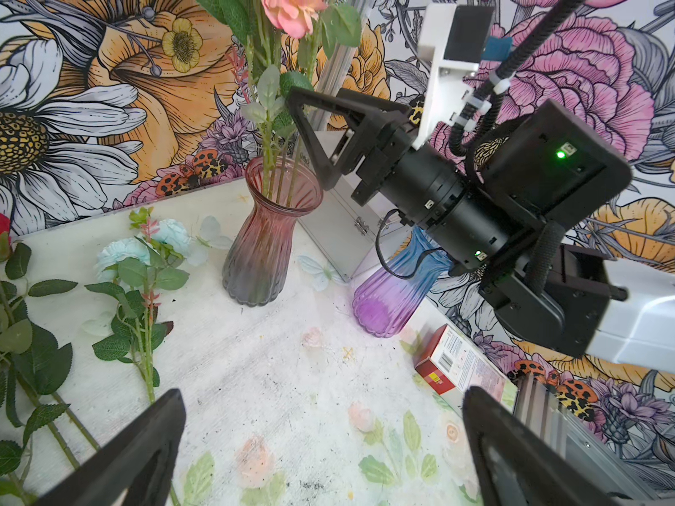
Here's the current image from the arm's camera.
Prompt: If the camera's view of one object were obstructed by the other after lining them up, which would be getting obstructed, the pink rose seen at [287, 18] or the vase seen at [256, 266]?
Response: the vase

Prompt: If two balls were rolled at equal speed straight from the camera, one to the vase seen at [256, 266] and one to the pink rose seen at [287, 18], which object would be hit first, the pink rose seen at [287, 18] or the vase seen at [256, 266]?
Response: the pink rose

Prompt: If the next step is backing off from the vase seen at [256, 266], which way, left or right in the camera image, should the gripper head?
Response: right

